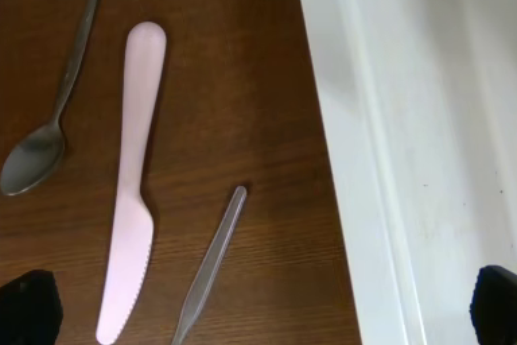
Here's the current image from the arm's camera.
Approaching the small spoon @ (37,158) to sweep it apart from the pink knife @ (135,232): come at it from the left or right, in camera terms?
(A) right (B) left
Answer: A
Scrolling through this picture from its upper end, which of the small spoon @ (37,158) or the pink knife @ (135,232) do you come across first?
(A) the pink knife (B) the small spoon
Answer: B
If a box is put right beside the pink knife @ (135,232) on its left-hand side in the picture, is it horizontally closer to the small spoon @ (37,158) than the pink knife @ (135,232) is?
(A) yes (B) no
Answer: A
